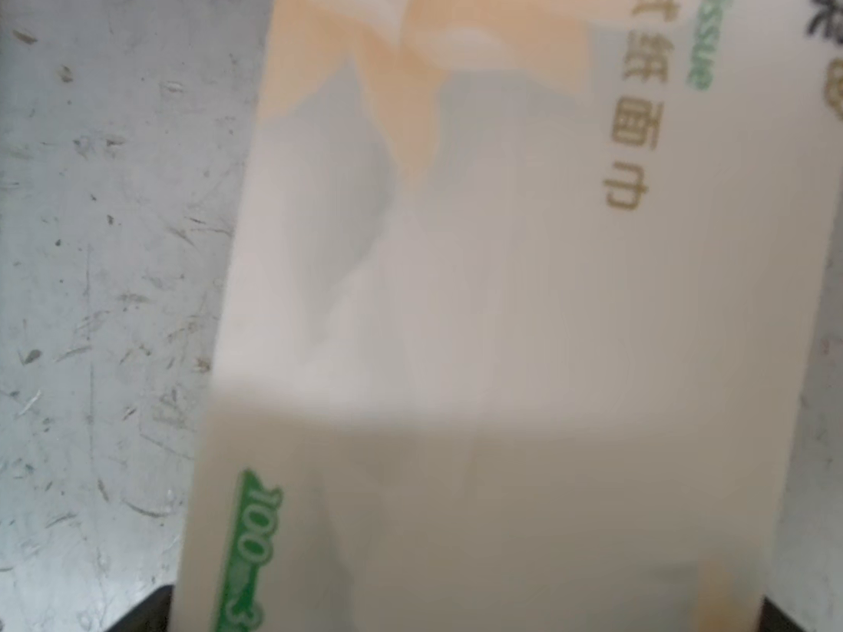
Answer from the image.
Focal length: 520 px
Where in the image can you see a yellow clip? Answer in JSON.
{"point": null}
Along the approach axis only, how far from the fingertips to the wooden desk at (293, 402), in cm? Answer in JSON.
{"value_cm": null}
